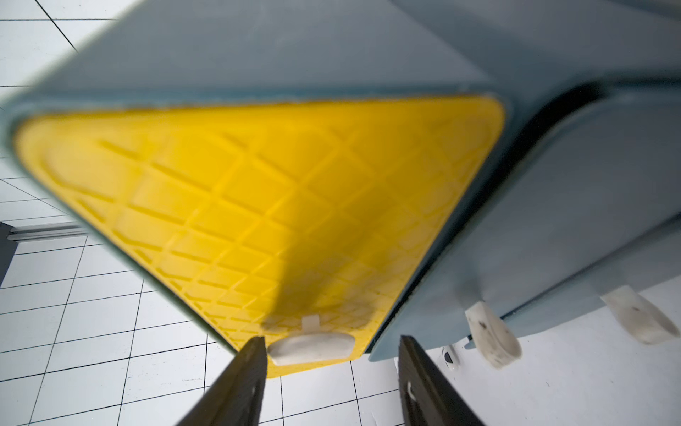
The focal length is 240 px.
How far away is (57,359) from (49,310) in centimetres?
11.6

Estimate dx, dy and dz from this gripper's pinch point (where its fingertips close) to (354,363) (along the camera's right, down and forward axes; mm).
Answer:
(54, 285, 476)

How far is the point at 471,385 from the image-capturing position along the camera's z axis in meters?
0.288

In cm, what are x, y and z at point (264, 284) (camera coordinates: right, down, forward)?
(-1.9, 1.9, 6.8)

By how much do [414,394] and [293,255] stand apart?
0.062 meters

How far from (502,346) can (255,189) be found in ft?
0.352

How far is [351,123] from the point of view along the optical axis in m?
0.041

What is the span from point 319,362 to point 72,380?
28.80 inches

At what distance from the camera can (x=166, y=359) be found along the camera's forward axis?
541 millimetres

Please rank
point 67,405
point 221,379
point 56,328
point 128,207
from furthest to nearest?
point 56,328 > point 67,405 > point 221,379 > point 128,207

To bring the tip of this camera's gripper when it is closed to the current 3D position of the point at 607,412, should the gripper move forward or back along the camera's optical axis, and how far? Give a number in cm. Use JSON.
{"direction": "forward", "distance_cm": 6.0}

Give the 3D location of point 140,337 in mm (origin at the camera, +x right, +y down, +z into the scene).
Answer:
(-448, 271, 557)

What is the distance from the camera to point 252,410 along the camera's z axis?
0.081 metres

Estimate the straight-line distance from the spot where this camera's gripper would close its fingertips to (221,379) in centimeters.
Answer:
4.2

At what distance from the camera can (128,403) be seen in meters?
0.502

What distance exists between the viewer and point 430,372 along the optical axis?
0.239ft

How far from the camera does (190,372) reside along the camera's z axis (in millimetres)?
533

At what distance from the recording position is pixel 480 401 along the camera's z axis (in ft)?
0.903

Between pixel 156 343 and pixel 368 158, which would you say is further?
pixel 156 343

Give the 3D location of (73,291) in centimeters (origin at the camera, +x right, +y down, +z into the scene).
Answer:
(-64.5, 18.2, 59.3)

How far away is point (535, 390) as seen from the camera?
20.5 centimetres

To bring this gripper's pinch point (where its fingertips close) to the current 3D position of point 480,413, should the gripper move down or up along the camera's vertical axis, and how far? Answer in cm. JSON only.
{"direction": "down", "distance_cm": 16.7}

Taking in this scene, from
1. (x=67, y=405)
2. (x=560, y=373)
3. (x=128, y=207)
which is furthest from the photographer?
(x=67, y=405)

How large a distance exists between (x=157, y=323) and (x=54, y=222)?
0.397m

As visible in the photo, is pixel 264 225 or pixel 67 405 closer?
pixel 264 225

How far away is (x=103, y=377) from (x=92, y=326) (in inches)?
4.52
